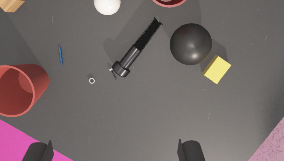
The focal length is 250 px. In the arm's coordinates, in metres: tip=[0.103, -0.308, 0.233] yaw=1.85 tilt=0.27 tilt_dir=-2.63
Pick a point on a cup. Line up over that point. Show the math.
Cup: at (20, 88)
Spot straight below the gripper: (140, 56)
Gap right in the picture ≈ -0.219 m
Gap up in the picture ≈ -0.059 m
Picture right, in the arm's axes = (cos(yaw), sin(yaw)) = (cos(1.85), sin(1.85)) = (-0.276, 0.961)
Picture up, in the arm's axes = (-sin(yaw), cos(yaw)) = (-0.961, -0.276)
Move = gap right × picture right + gap up × picture up = -0.219 × (-0.276, 0.961) + (-0.059) × (-0.961, -0.276) = (0.117, -0.194) m
Target = tip + move = (0.103, -0.308) + (0.117, -0.194) = (0.220, -0.502) m
Length of the move = √(0.117² + (-0.194)²) = 0.227 m
Lined up already (within 0.02 m)? 0.227 ≥ 0.02, so no
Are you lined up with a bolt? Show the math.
Bolt: at (135, 50)
Spot straight below the gripper: (140, 56)
Gap right in the picture ≈ -0.007 m
Gap up in the picture ≈ 0.015 m
Picture right, in the arm's axes = (cos(yaw), sin(yaw)) = (cos(1.85), sin(1.85)) = (-0.276, 0.961)
Picture up, in the arm's axes = (-sin(yaw), cos(yaw)) = (-0.961, -0.276)
Move = gap right × picture right + gap up × picture up = -0.007 × (-0.276, 0.961) + 0.015 × (-0.961, -0.276) = (-0.012, -0.011) m
Target = tip + move = (0.103, -0.308) + (-0.012, -0.011) = (0.091, -0.319) m
Length of the move = √((-0.012)² + (-0.011)²) = 0.016 m
Lined up (within 0.02 m)? 0.016 < 0.02, so yes
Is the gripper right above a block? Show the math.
Block: at (216, 69)
Spot straight below the gripper: (140, 56)
Gap right in the picture ≈ 0.129 m
Gap up in the picture ≈ -0.017 m
Picture right, in the arm's axes = (cos(yaw), sin(yaw)) = (cos(1.85), sin(1.85)) = (-0.276, 0.961)
Picture up, in the arm's axes = (-sin(yaw), cos(yaw)) = (-0.961, -0.276)
Move = gap right × picture right + gap up × picture up = 0.129 × (-0.276, 0.961) + (-0.017) × (-0.961, -0.276) = (-0.019, 0.129) m
Target = tip + move = (0.103, -0.308) + (-0.019, 0.129) = (0.084, -0.179) m
Length of the move = √((-0.019)² + 0.129²) = 0.130 m
Lined up (within 0.02 m)? 0.130 ≥ 0.02, so no
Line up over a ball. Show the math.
Ball: at (191, 44)
Spot straight below the gripper: (140, 56)
Gap right in the picture ≈ 0.077 m
Gap up in the picture ≈ 0.028 m
Picture right, in the arm's axes = (cos(yaw), sin(yaw)) = (cos(1.85), sin(1.85)) = (-0.276, 0.961)
Picture up, in the arm's axes = (-sin(yaw), cos(yaw)) = (-0.961, -0.276)
Move = gap right × picture right + gap up × picture up = 0.077 × (-0.276, 0.961) + 0.028 × (-0.961, -0.276) = (-0.048, 0.066) m
Target = tip + move = (0.103, -0.308) + (-0.048, 0.066) = (0.055, -0.242) m
Length of the move = √((-0.048)² + 0.066²) = 0.082 m
Lined up already (within 0.02 m)? 0.082 ≥ 0.02, so no
